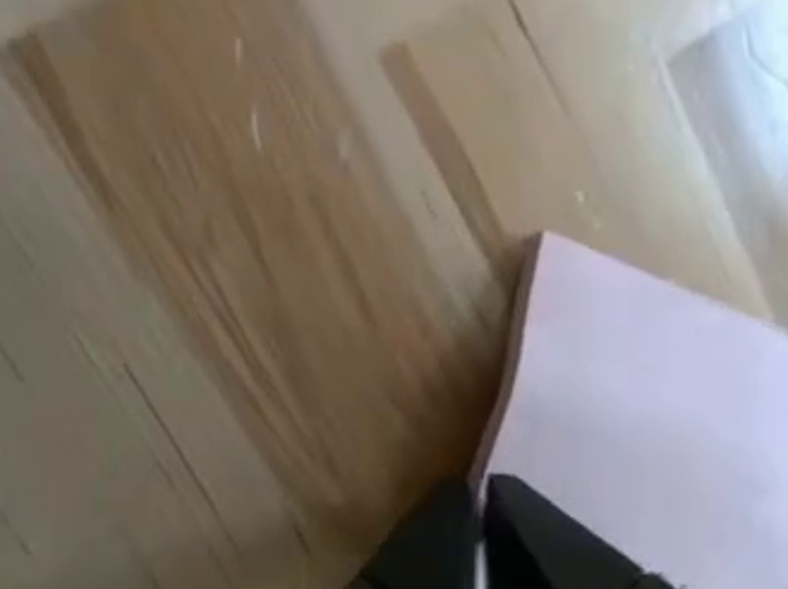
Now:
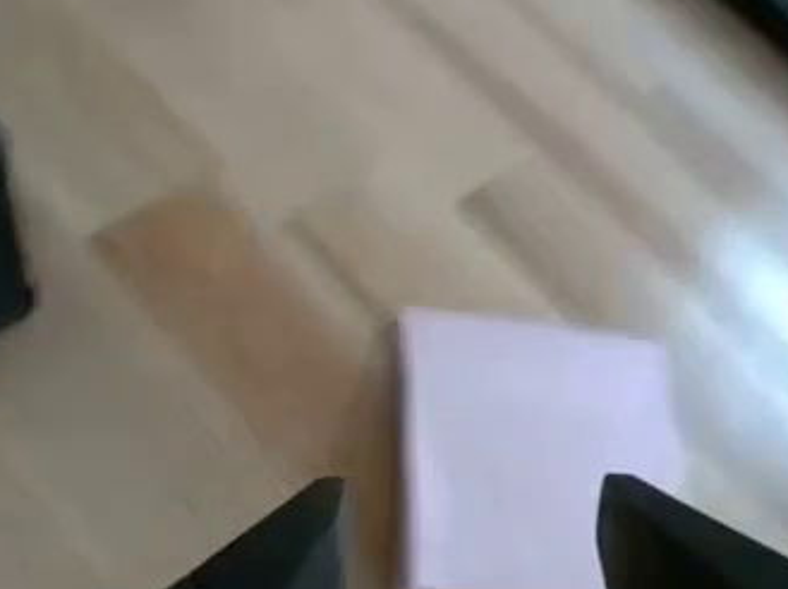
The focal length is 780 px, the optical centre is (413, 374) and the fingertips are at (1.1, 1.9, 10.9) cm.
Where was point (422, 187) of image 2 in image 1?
[617, 14]
